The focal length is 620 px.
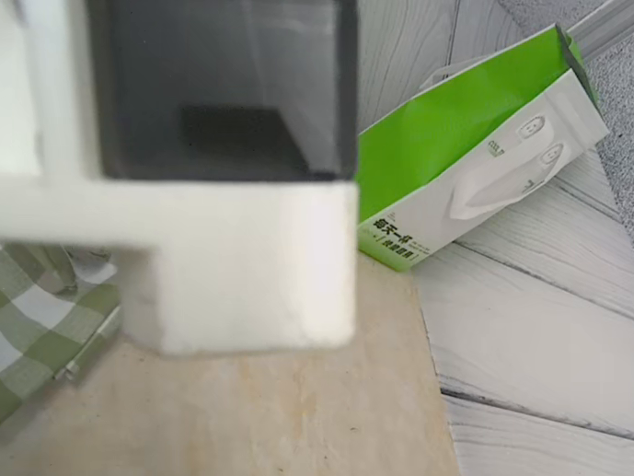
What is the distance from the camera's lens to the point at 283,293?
0.244 ft

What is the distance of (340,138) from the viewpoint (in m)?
0.073

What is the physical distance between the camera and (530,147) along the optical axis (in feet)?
1.839

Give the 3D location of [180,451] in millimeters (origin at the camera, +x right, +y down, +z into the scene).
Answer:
(-84, 127, 387)

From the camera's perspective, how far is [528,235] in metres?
0.675

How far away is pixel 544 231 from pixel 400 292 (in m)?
0.170

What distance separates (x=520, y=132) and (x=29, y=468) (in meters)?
0.446

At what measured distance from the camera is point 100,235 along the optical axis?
0.071m

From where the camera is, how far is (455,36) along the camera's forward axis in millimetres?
656

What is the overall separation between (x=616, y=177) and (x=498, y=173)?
16.1 centimetres

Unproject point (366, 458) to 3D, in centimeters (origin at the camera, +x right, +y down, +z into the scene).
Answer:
(4.4, 17.9, 51.3)

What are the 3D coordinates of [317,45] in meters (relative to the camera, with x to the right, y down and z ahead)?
(0.001, -0.019, 0.070)

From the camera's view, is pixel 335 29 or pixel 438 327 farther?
pixel 438 327

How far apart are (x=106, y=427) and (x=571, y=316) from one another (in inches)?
18.54

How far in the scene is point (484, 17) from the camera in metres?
0.644

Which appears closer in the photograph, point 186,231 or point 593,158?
point 186,231

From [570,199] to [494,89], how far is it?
17.5 centimetres

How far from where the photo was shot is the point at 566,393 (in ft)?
1.981

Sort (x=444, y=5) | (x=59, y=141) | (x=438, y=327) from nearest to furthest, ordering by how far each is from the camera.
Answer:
1. (x=59, y=141)
2. (x=444, y=5)
3. (x=438, y=327)

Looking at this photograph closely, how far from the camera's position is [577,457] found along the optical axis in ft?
1.901

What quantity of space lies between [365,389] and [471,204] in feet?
0.648

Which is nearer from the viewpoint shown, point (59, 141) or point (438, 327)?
point (59, 141)

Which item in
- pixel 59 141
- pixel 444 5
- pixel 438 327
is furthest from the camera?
pixel 438 327
